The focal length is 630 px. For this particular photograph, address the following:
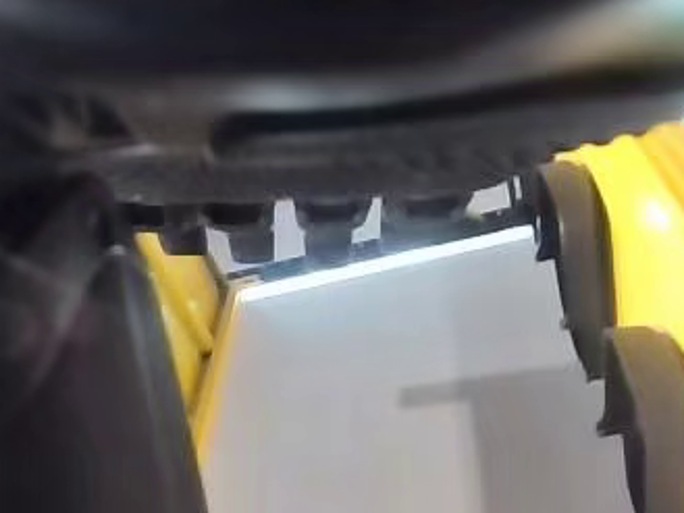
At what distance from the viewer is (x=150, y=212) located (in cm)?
9.4

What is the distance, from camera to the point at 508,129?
7.5 cm

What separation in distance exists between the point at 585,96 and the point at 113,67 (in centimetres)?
4.8

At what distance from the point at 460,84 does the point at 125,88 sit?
0.033 meters

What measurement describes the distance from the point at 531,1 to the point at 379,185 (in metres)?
0.026

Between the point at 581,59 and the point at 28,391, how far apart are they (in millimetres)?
61

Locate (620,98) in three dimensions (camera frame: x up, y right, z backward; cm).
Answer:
(1.6, 2.8, -7.4)

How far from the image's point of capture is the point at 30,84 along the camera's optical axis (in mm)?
57

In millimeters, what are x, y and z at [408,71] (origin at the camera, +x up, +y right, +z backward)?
(18, 6, -65)

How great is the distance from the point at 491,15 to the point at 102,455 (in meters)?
0.056

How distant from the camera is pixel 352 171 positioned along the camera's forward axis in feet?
0.255

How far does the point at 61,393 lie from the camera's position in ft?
0.176

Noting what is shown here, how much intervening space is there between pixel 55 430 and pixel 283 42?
0.042m

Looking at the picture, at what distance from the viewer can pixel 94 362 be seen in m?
0.058

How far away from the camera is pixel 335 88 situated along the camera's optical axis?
2.58 inches

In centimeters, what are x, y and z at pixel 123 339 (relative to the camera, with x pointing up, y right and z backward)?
(-0.9, -2.3, -6.3)

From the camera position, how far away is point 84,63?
57mm

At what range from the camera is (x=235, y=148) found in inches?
2.76
